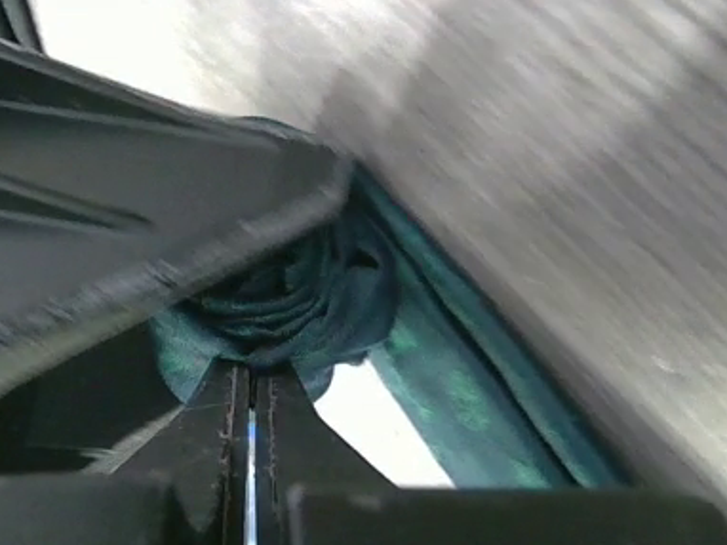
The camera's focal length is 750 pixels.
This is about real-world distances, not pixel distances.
Input: From point (410, 258), how far is point (305, 58)?
Output: 4.1cm.
Input: Camera-wise, point (646, 456) or point (579, 162), which is closer?
Output: Point (579, 162).
Input: From where the camera sits, does point (54, 401) lie nearer than point (356, 395)? Reply YES or NO.
Output: YES.
Input: Is it point (425, 35) or point (305, 58) that's closer to the camera?
Output: Point (425, 35).
Input: Estimate, in the real 3D scene, the distance from point (646, 456) to point (579, 162).
Output: 5.0cm.
Input: Looking at this photo, what's the depth of point (410, 258)?
Output: 13.8cm.
